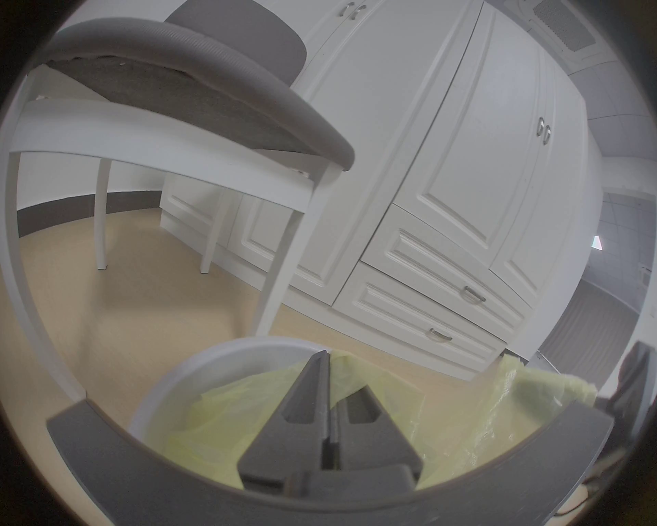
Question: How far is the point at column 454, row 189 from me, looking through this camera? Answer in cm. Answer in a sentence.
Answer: The camera sees the point at column 454, row 189 at a depth of 41 centimetres.

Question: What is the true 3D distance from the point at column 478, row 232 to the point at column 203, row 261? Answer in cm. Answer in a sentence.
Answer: The estimated distance from the point at column 203, row 261 to the point at column 478, row 232 is 86 centimetres.

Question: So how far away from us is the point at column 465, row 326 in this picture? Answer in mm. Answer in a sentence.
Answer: From where the picture was taken, the point at column 465, row 326 is about 520 millimetres away.

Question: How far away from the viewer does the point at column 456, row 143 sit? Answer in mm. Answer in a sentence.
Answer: The point at column 456, row 143 sits 368 millimetres from the camera.

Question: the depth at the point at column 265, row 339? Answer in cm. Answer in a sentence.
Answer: The point at column 265, row 339 is at a depth of 15 centimetres.

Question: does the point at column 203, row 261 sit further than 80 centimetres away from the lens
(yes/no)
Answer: No

